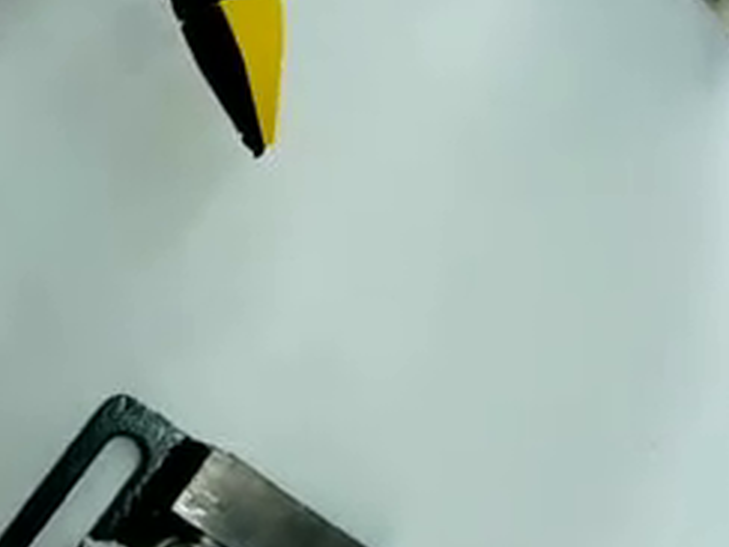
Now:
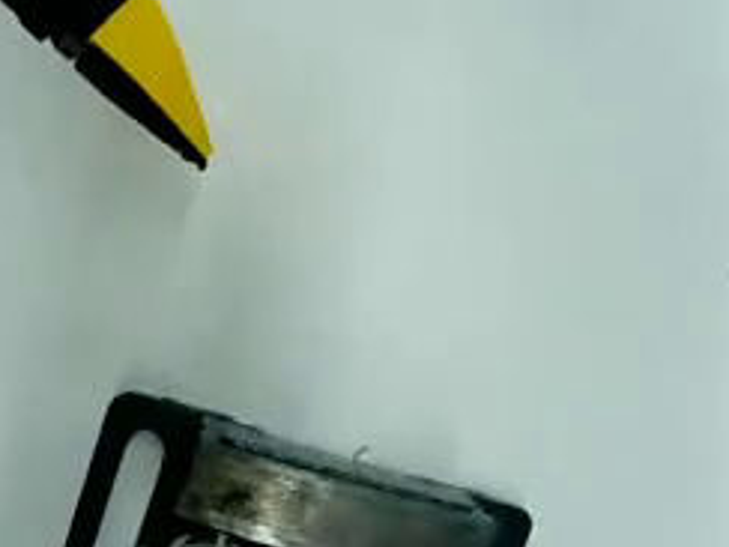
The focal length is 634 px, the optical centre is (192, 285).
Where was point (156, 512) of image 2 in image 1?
[112, 514]
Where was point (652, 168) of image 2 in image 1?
[605, 354]
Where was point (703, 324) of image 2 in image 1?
[614, 494]
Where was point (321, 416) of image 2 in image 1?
[286, 472]
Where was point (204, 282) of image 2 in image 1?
[220, 319]
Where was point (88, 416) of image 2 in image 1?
[72, 403]
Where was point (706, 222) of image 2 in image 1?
[636, 411]
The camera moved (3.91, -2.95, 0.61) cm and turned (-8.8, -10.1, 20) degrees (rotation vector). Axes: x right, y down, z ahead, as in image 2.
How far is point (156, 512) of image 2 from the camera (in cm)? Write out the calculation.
Same point in image 1: (112, 514)
Lens distortion: too large to triangulate
Depth by eye ≈ 18.3 cm
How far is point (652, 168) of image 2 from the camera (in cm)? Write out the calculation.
Same point in image 1: (605, 354)
Lens distortion: too large to triangulate
Depth by eye ≈ 19.2 cm
